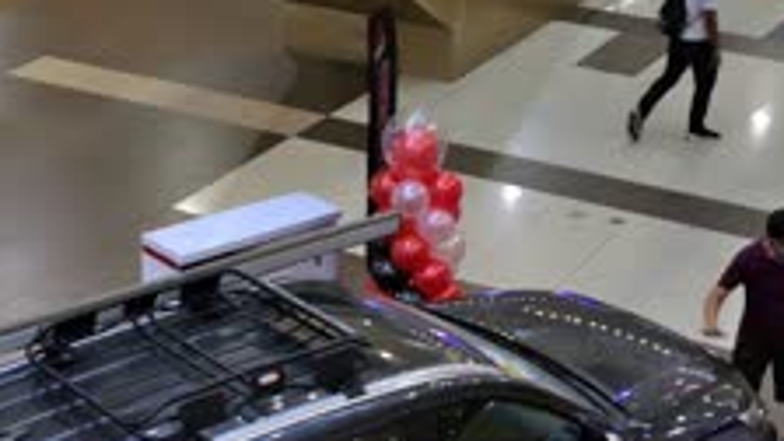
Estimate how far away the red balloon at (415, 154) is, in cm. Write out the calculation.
Edge pixels: (388, 151), (442, 151)
True span ≈ 30.2 cm
Apparent span = 442 - 388 = 54 px
Focal length ≈ 1610 px
Distance from the camera = focal length × true span / apparent span = 1610 × 30.2 / 54 = 900.4 cm
